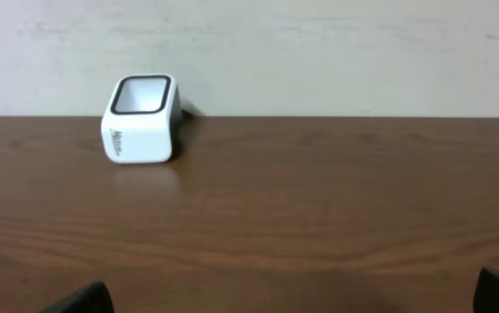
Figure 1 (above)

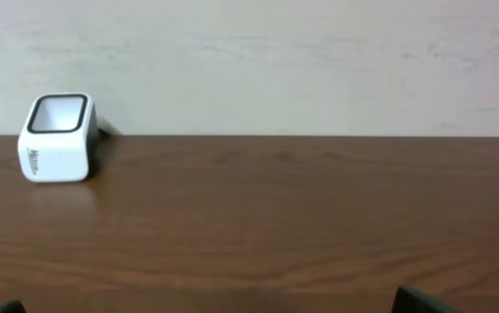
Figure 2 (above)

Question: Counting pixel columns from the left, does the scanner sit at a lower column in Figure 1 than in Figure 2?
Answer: No

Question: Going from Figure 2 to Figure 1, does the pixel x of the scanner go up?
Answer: Yes

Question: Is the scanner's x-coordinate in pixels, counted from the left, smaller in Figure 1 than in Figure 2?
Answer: No

